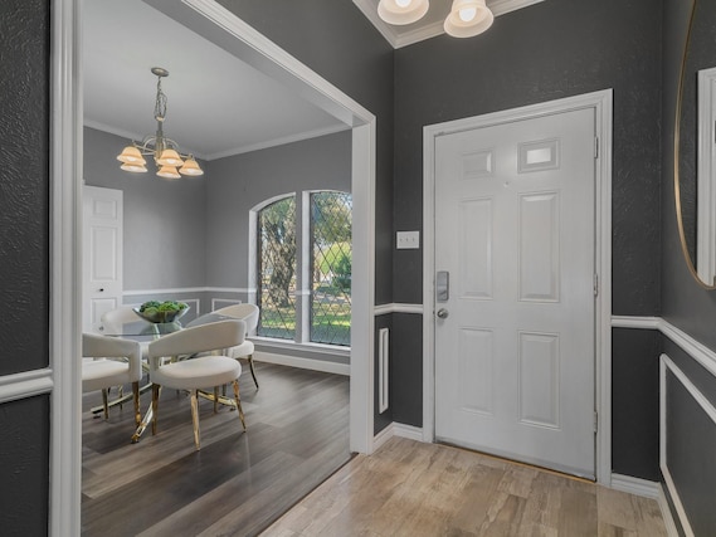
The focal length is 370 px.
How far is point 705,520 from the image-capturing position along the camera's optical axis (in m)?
1.10

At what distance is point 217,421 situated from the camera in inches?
113

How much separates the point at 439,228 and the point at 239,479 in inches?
74.8

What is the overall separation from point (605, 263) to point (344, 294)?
9.42ft

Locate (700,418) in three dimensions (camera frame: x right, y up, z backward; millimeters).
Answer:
(1118, -488, -1149)

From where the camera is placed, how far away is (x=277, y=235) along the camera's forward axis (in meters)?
4.89

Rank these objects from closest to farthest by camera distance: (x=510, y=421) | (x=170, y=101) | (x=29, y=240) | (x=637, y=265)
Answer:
(x=29, y=240) → (x=637, y=265) → (x=510, y=421) → (x=170, y=101)

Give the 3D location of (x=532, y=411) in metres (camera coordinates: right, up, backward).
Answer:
(1.03, -0.84, -2.10)

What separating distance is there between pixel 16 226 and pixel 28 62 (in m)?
0.42

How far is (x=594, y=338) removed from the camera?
1.93m

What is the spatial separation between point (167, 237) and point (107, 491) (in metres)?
3.60

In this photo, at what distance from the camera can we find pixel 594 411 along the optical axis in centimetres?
193

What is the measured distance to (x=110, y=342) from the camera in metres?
2.46

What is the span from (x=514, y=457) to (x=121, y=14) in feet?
11.9

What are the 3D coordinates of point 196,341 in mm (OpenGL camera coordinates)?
(-1062, -483, -2472)

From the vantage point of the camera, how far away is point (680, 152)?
1.37m

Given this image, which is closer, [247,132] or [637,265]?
[637,265]

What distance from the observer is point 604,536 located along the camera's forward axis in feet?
5.07

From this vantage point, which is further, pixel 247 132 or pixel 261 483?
pixel 247 132

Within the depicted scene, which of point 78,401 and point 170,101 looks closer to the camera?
point 78,401

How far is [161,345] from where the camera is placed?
8.11 feet

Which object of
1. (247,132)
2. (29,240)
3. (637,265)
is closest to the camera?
(29,240)

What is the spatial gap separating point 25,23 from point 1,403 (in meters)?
0.94
